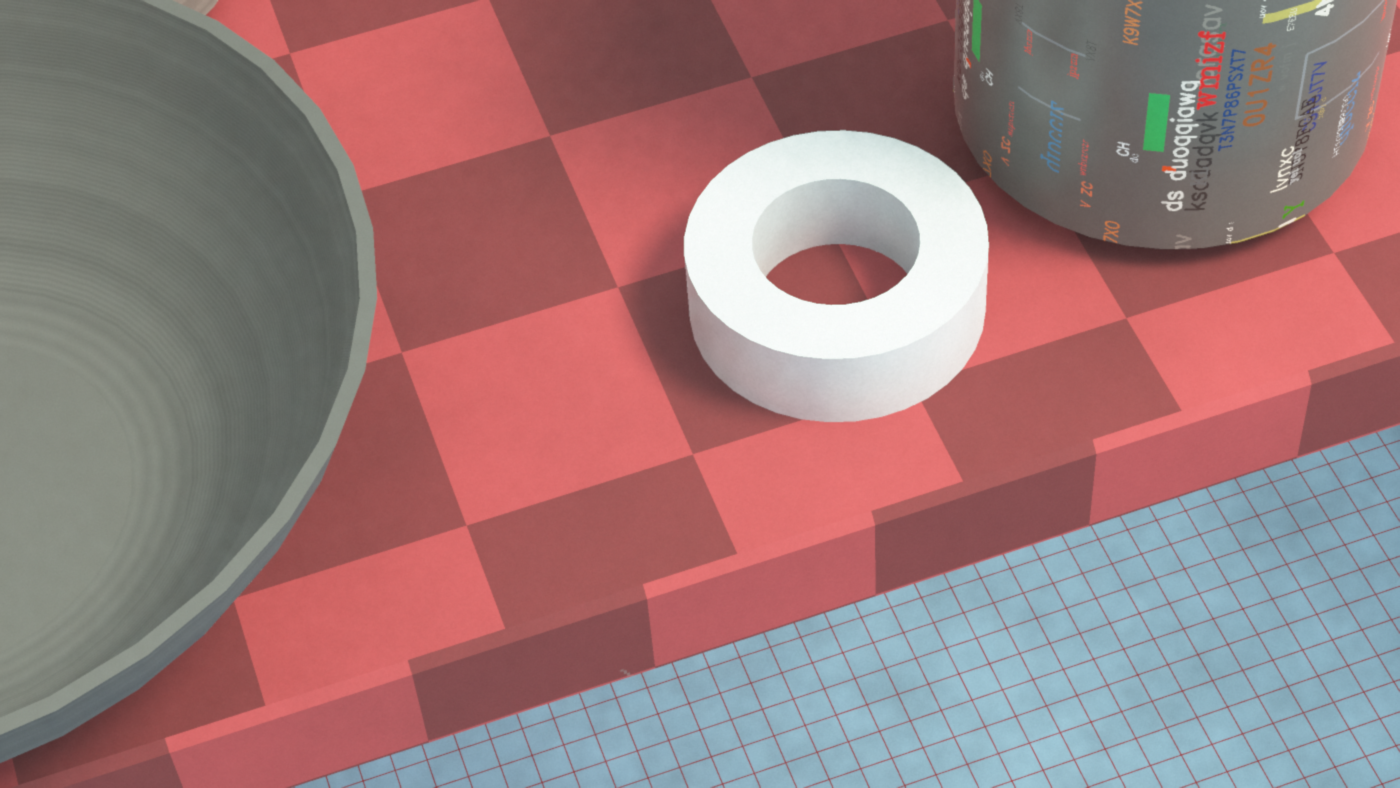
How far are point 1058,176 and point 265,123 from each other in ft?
0.49

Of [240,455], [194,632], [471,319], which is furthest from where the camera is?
[471,319]

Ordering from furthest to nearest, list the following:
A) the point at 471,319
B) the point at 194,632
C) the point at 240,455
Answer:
the point at 471,319 > the point at 240,455 > the point at 194,632

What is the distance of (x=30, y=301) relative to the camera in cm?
54.0

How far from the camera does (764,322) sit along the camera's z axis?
20.09 inches

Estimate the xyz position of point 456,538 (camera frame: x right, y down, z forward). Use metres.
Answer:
(-0.045, 0.027, 0.507)

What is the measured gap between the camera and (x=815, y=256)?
1.787 ft

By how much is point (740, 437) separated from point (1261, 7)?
0.12 m

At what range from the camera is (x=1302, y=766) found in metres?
1.54

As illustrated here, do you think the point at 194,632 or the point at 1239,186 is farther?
the point at 1239,186

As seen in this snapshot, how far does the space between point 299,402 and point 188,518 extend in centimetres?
3.2

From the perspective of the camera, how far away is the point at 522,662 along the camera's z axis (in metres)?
0.50

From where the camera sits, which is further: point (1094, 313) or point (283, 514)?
point (1094, 313)

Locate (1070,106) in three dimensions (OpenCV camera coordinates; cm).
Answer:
(6.9, -5.4, 51.2)

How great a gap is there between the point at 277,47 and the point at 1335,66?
0.735 ft

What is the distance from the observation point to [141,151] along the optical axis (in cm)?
53.2

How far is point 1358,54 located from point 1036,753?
1085 millimetres

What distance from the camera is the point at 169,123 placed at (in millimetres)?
527

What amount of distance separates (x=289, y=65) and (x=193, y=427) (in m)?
0.10

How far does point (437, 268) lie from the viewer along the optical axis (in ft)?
1.80

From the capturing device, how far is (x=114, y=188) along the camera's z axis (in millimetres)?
536

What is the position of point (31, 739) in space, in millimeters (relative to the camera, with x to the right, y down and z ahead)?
(-105, 54, 431)
